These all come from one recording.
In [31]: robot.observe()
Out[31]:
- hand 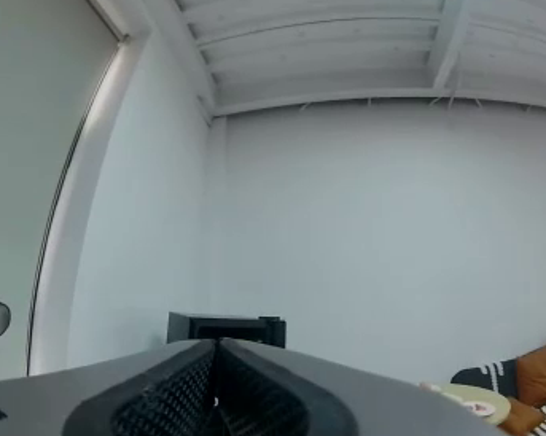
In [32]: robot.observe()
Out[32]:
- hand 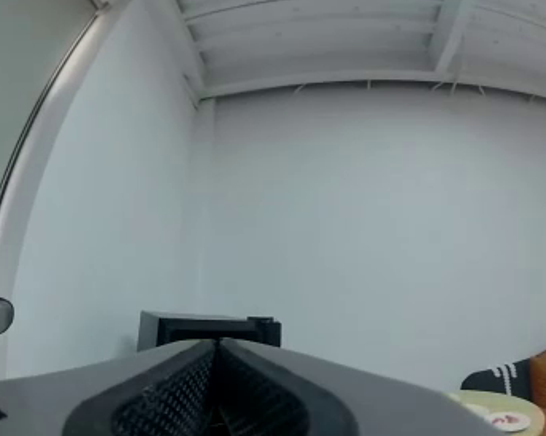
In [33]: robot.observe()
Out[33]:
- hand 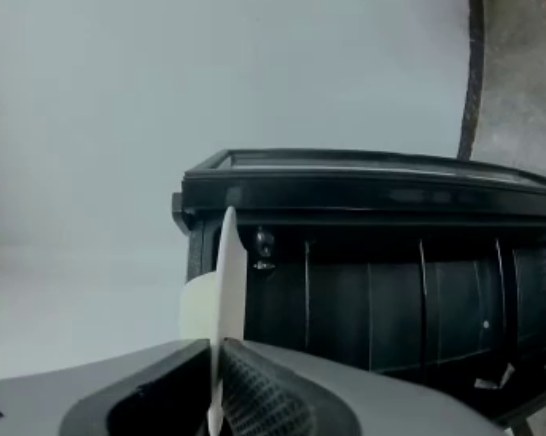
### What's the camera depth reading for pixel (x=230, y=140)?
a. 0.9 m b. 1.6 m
a. 0.9 m

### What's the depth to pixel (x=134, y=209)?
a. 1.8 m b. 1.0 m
b. 1.0 m

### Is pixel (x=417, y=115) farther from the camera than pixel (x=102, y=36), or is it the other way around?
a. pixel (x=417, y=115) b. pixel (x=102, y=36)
a. pixel (x=417, y=115)

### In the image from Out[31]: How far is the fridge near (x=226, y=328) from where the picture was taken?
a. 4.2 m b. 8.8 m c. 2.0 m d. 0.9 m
d. 0.9 m

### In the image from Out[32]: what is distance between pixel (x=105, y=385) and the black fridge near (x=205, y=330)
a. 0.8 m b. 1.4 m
a. 0.8 m

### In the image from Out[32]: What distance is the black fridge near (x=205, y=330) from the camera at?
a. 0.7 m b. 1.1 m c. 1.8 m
a. 0.7 m

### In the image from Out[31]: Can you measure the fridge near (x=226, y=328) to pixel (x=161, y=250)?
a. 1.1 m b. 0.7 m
b. 0.7 m

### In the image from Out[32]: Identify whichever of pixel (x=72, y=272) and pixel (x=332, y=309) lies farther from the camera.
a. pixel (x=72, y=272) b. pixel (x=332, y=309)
b. pixel (x=332, y=309)

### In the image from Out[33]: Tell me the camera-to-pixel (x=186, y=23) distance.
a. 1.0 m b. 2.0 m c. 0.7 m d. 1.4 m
c. 0.7 m

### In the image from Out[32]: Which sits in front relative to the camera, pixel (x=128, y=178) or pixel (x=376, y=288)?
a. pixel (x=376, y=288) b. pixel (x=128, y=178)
b. pixel (x=128, y=178)

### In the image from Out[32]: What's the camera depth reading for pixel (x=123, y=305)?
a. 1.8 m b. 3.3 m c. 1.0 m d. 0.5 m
c. 1.0 m

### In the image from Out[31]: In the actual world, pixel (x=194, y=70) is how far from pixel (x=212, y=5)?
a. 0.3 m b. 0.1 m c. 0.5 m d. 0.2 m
c. 0.5 m

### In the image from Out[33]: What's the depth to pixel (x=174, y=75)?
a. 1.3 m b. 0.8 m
b. 0.8 m

